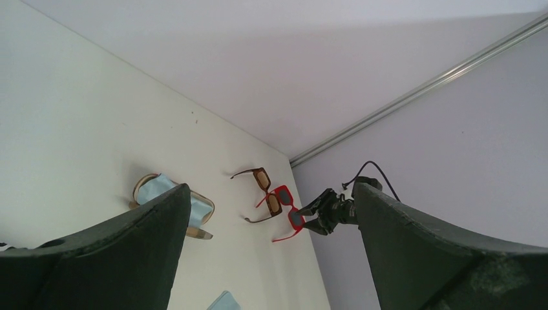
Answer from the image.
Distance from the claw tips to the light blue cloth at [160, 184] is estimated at 38 cm.
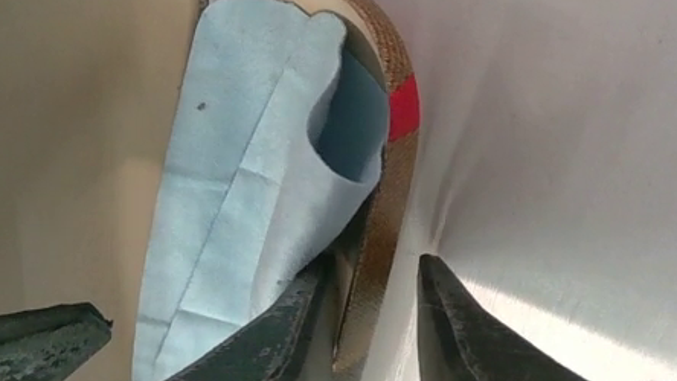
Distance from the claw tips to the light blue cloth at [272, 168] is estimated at 4 cm.
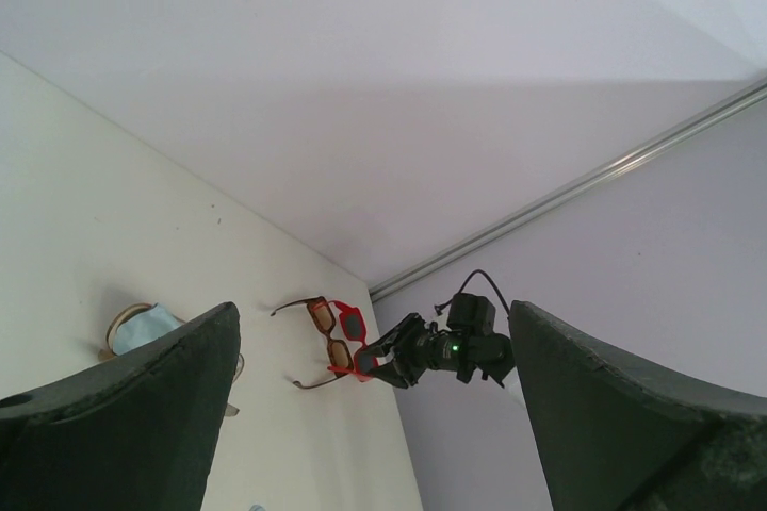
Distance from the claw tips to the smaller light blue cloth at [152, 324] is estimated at 40 cm.
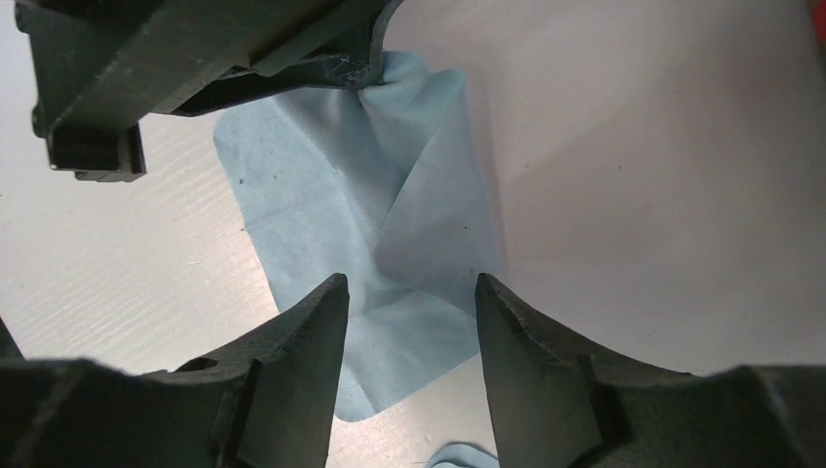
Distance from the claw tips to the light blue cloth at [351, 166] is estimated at 5 cm.
